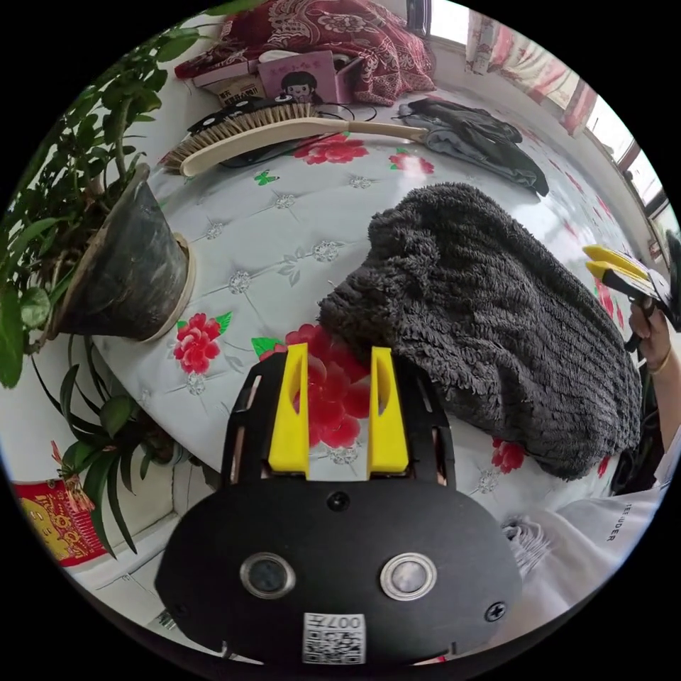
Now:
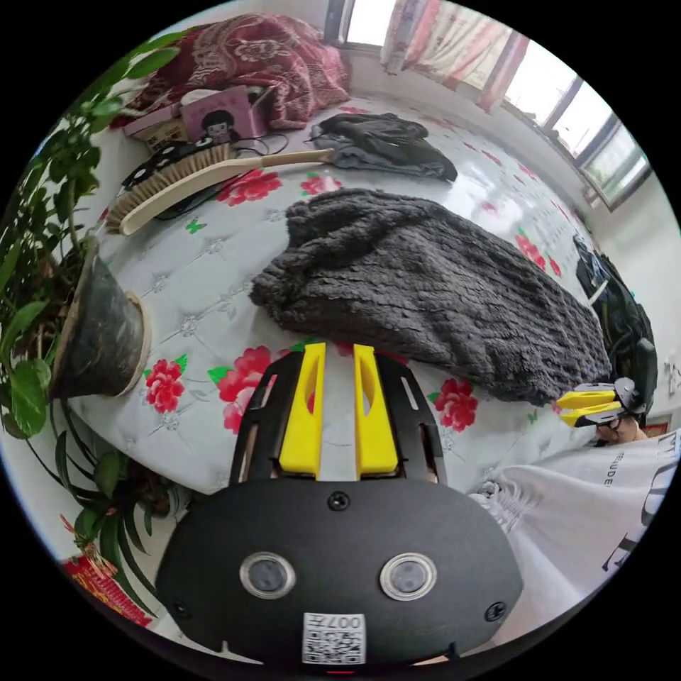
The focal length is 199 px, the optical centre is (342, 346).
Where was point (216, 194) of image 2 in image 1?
[293, 151]
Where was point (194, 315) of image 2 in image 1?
[249, 272]
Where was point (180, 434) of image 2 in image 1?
[203, 401]
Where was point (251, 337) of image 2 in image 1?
[314, 312]
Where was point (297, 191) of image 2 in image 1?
[385, 163]
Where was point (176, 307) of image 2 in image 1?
[229, 259]
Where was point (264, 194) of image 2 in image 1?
[348, 159]
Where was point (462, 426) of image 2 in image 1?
[509, 464]
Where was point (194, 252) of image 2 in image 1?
[260, 205]
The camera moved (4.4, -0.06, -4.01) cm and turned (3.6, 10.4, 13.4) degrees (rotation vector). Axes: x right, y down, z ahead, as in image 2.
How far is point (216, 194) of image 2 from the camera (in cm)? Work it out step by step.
In image 1: (293, 151)
Lens distortion: too large to triangulate
Depth ≈ 31.5 cm
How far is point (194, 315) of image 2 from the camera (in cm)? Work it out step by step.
In image 1: (249, 272)
Lens distortion: too large to triangulate
Depth ≈ 25.9 cm
